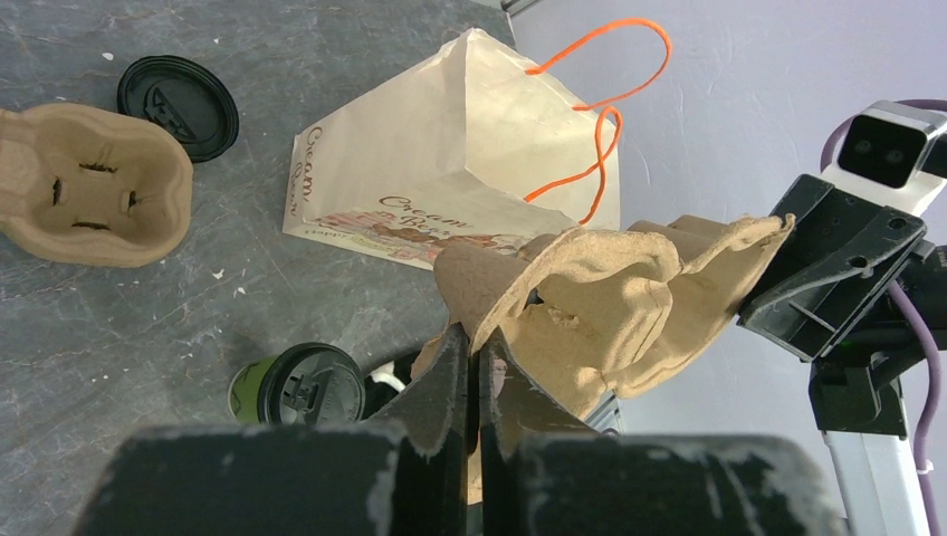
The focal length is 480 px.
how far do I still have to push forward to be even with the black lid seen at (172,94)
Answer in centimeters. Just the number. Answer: 30.8
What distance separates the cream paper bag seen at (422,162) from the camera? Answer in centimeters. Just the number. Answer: 35.2
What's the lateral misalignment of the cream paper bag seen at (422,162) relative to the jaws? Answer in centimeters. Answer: left by 3.9
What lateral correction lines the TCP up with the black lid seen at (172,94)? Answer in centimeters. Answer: left by 26.7
